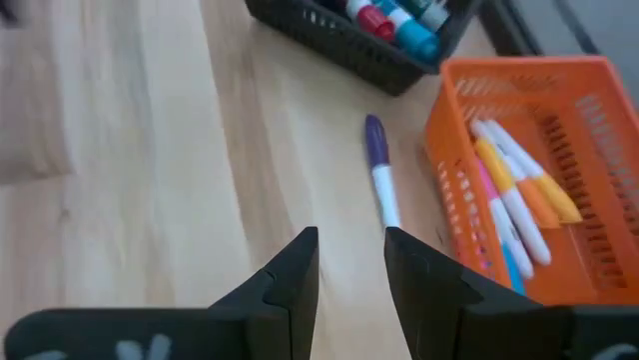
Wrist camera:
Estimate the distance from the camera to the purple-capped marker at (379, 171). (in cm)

around 20.6 cm

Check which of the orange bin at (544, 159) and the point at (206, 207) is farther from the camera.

the orange bin at (544, 159)

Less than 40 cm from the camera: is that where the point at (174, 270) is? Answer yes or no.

yes

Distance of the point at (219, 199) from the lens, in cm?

around 19.8 cm

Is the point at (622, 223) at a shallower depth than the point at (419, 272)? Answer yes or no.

no

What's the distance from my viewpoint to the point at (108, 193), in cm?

around 19.1 cm

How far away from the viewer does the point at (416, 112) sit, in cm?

around 23.6 cm

